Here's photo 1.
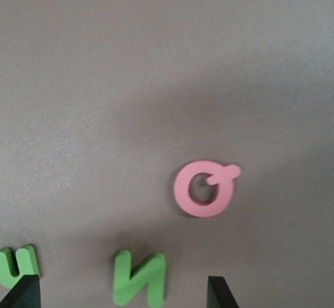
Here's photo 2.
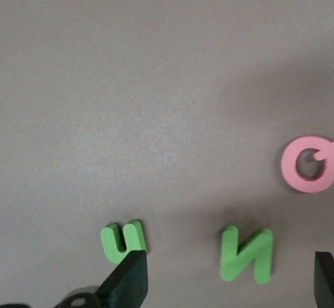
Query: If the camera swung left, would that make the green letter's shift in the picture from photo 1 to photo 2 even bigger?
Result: yes
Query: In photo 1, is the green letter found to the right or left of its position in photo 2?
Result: left
